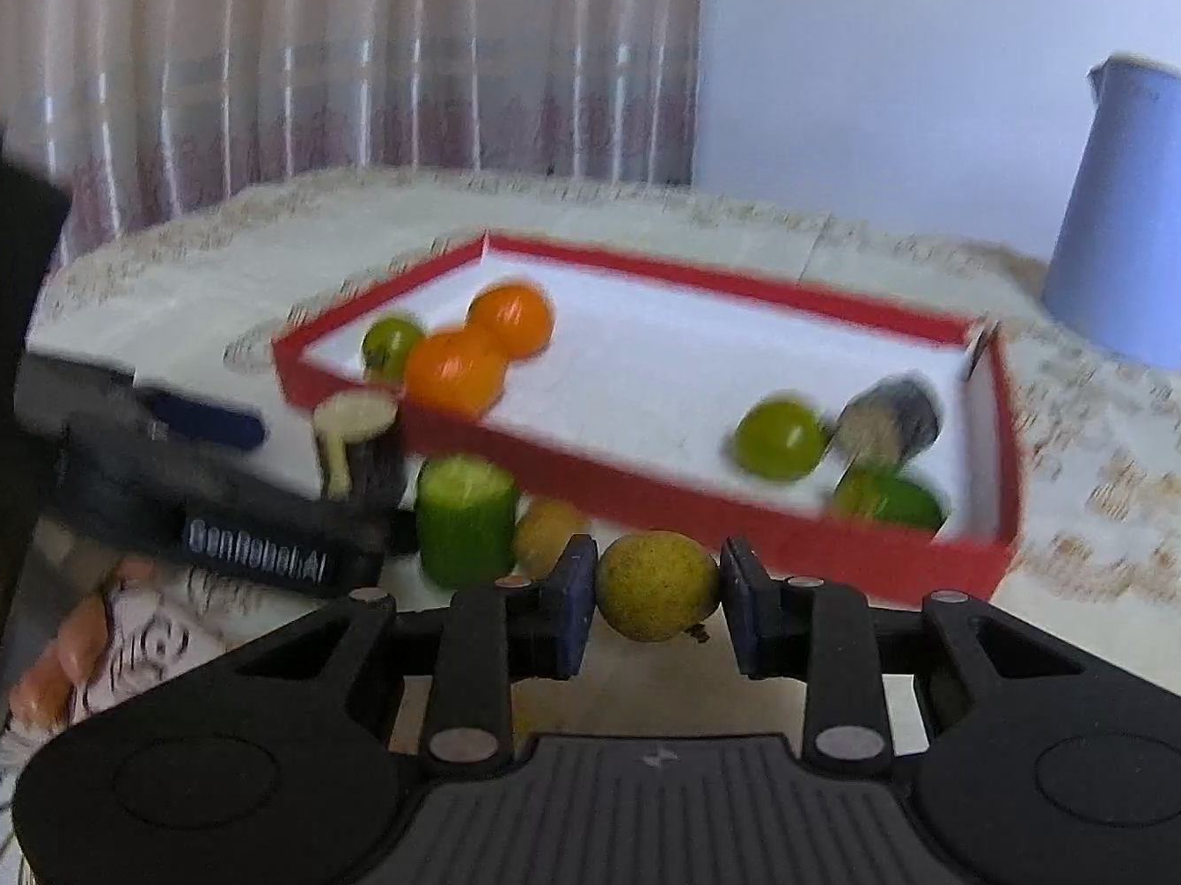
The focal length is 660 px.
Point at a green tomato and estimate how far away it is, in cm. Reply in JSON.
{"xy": [778, 441], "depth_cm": 24.5}
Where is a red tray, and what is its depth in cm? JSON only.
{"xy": [617, 421], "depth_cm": 28.9}
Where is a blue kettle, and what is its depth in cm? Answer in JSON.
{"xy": [1140, 282], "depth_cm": 39.0}
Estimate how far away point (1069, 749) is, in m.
0.048
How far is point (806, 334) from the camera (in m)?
0.362
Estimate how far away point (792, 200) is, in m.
1.269
